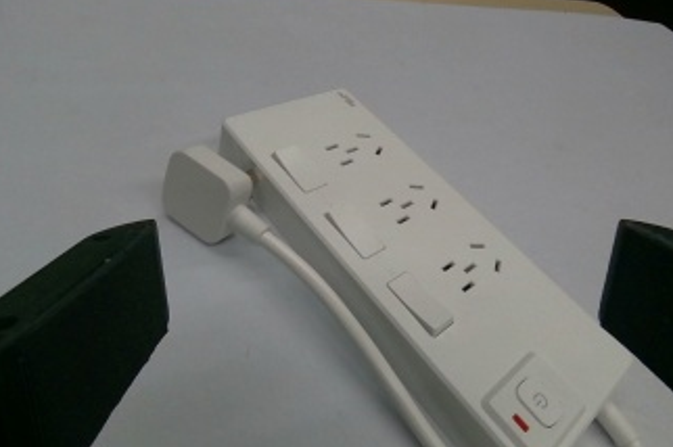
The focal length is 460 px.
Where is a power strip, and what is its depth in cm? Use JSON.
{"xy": [508, 362], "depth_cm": 18.4}
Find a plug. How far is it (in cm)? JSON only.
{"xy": [207, 186], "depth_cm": 19.6}
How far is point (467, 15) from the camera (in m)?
0.461
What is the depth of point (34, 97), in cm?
24.2
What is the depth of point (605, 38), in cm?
52.7
